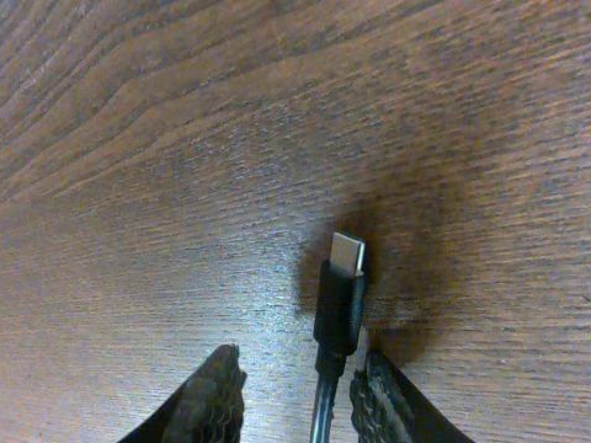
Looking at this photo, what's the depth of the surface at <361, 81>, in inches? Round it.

Approximately 3 inches.

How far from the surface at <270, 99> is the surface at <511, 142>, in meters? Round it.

Approximately 0.05 meters.

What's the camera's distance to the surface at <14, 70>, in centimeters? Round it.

Approximately 12 centimeters.

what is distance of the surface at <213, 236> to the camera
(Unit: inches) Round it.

Approximately 4 inches.

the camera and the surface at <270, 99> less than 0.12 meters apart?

Yes.

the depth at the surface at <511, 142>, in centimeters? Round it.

Approximately 6 centimeters.

